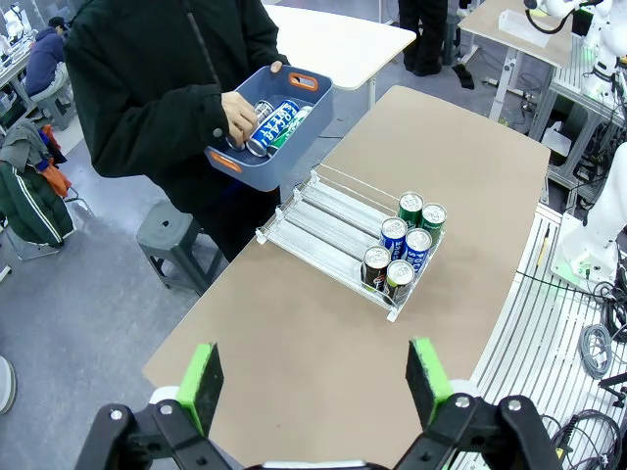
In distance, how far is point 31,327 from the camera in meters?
1.70

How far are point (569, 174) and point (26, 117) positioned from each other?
17.593 ft

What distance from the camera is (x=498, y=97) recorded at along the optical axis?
1.74 meters

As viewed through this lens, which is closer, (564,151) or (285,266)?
(285,266)

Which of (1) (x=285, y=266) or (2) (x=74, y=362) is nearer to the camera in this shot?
(1) (x=285, y=266)

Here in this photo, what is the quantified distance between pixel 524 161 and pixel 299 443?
97.7cm

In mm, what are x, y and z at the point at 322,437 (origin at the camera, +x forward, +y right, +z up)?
(606, 15, -387)

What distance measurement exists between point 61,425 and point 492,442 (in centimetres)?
216.6

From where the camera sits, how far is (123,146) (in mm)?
607

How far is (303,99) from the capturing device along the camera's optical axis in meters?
0.78

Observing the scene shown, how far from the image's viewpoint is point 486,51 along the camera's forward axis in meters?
2.92

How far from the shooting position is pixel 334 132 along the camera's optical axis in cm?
230.3

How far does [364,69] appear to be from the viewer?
1.24 metres

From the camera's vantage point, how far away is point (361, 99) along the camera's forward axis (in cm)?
248.3

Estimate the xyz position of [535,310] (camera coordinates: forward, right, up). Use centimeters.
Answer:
(81.7, 60.3, -20.2)

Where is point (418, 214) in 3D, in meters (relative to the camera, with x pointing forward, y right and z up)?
(0.703, 0.214, 0.046)

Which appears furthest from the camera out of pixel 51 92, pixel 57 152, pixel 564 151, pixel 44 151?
pixel 51 92

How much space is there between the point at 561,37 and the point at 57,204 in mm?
3267

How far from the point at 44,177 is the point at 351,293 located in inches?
81.15

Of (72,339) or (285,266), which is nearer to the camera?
(285,266)

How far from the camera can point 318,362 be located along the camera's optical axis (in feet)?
2.26

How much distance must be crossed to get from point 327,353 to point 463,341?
291mm

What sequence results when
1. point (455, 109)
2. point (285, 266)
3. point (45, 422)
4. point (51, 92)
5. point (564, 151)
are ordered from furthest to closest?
point (51, 92)
point (564, 151)
point (45, 422)
point (455, 109)
point (285, 266)
